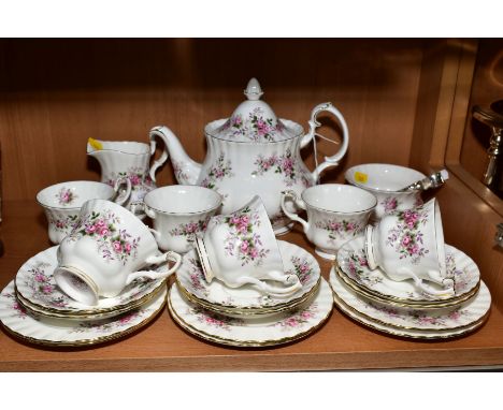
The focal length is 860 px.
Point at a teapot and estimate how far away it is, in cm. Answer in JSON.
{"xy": [253, 156], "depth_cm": 96.8}
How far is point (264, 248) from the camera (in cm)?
85.3
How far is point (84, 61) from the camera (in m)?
1.028
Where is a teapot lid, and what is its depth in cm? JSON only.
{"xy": [254, 121], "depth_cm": 97.5}
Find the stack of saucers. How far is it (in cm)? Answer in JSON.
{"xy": [249, 305], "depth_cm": 81.9}
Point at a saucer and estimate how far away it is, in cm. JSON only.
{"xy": [252, 326], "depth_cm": 82.7}
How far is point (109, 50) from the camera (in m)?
1.025
